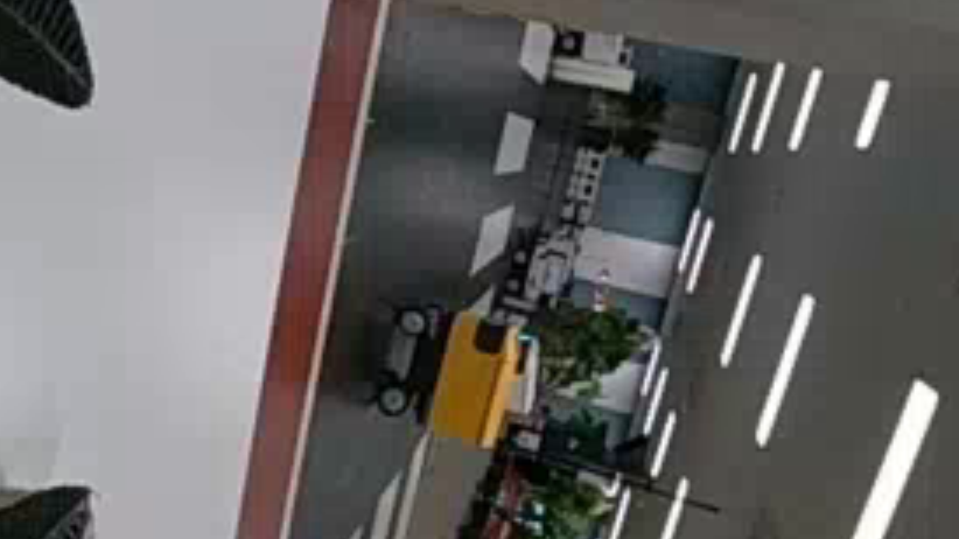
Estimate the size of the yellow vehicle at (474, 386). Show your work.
True size ≈ 69.6 cm
Edges: (462, 438), (490, 323)
Apparent size = √((490 - 462)² + (438 - 323)²) = 118 px
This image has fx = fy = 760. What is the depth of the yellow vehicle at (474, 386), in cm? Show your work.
Distance = focal length × true size / apparent size = 760 × 69.6 / 118 = 448.3 cm
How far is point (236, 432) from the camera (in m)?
0.58
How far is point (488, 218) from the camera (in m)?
6.96
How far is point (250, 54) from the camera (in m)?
0.45
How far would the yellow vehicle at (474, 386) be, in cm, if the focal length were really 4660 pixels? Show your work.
Distance = focal length × true size / apparent size = 4660 × 69.6 / 118 = 2748.6 cm
